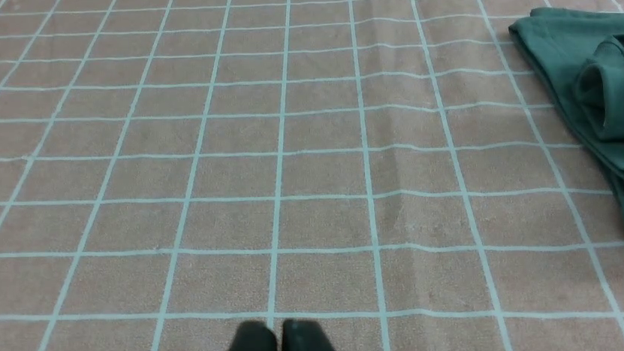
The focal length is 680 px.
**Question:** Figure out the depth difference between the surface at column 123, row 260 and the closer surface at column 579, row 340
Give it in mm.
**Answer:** 41 millimetres

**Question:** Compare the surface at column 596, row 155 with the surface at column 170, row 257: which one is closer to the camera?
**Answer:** the surface at column 170, row 257

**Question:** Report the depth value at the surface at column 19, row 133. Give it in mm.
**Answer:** 404 millimetres

